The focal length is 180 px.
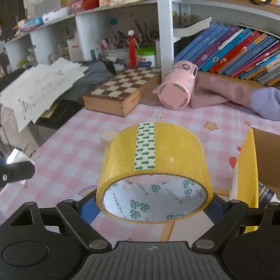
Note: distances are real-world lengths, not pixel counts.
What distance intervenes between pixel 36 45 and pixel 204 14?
92.4cm

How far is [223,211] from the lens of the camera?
0.087 m

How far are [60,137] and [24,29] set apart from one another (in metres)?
0.814

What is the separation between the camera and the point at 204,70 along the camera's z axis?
1.976ft

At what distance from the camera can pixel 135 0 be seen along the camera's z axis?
0.460m

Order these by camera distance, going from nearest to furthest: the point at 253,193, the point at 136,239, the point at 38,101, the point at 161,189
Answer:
the point at 161,189
the point at 253,193
the point at 136,239
the point at 38,101

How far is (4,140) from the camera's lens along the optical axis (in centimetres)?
69.0

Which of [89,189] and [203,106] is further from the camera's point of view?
[203,106]

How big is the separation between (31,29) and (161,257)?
1.158 meters

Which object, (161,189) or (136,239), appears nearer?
(161,189)

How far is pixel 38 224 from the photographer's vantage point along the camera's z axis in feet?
0.201

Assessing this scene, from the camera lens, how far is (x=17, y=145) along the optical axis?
2.218 ft

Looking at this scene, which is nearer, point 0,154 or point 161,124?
point 161,124

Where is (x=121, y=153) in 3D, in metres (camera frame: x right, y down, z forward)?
(-0.011, 0.008, 0.103)

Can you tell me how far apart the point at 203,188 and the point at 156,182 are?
45mm

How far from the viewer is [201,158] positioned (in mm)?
105

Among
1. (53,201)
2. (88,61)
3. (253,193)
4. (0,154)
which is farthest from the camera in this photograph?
(0,154)

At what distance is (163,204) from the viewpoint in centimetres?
13.1

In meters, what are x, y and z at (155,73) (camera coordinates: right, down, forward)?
(0.051, -0.228, 0.594)

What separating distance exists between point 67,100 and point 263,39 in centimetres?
68.6

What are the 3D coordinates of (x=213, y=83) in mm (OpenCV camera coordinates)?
(217, -171, 491)

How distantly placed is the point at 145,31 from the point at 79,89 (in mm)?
450

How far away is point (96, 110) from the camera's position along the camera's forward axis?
52.5cm
